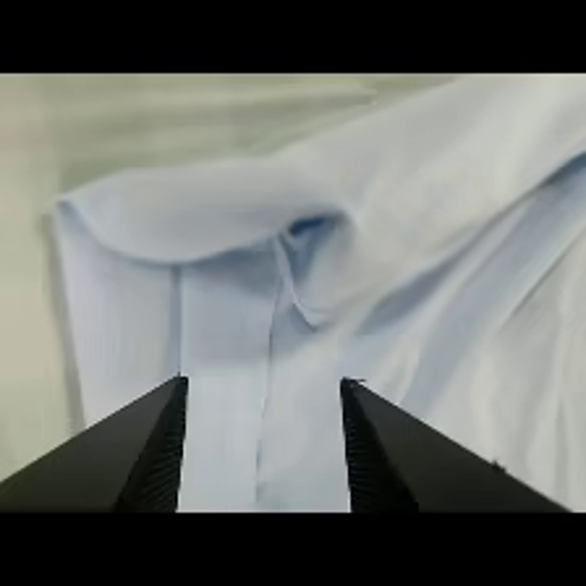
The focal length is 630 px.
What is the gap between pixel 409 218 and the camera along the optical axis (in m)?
0.339

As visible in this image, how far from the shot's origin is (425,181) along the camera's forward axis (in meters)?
0.345

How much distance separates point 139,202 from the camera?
0.258 m

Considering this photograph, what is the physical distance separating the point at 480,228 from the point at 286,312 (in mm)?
139

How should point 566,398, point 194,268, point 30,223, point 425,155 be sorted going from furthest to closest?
1. point 566,398
2. point 425,155
3. point 194,268
4. point 30,223

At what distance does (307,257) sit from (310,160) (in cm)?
4.7

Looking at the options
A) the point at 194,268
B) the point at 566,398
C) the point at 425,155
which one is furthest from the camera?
the point at 566,398

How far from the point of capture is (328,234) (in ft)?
1.029

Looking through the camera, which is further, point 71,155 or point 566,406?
point 566,406

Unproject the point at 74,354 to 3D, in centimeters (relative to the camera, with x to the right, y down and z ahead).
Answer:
(-7.9, 2.0, 25.0)

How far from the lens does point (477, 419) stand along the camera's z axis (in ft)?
1.272

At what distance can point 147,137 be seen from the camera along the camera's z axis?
25.7cm

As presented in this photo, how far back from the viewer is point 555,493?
0.437 m

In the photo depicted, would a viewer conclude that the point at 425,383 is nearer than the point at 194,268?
No

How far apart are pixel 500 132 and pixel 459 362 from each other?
0.139m

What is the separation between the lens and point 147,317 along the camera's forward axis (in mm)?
266

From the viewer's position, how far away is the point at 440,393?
1.207 feet

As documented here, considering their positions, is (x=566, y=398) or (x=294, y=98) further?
(x=566, y=398)

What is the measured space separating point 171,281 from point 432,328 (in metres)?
0.164

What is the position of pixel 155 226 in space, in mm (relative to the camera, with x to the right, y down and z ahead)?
(-49, -32, 263)

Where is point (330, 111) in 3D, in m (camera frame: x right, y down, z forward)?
(0.028, -0.093, 0.305)

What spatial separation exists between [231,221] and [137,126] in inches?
2.26

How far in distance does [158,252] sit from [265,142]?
0.072m
